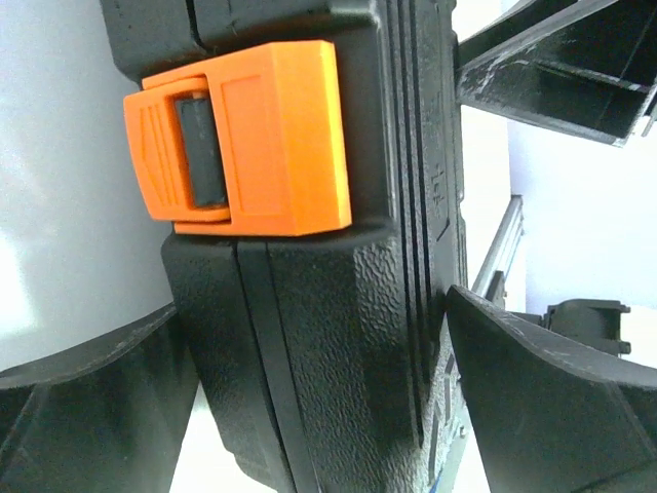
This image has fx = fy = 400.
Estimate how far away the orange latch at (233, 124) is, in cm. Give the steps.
Real span: about 4.1 cm
Endpoints: (227, 54), (245, 236)
Apparent span = sqrt((245 - 227)^2 + (236 - 54)^2) = 183 px
Depth = focal length * real span / apparent span = 400 * 4.1 / 183 = 9.0 cm
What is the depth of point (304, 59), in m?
0.082
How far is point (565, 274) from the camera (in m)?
0.740
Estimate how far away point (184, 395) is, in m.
0.123
